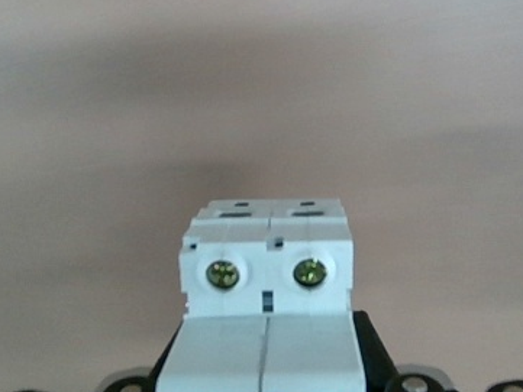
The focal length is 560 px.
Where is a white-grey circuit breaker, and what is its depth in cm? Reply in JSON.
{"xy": [261, 384], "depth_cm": 10.2}
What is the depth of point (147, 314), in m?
0.254
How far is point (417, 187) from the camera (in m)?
0.240
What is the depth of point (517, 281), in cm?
24.8
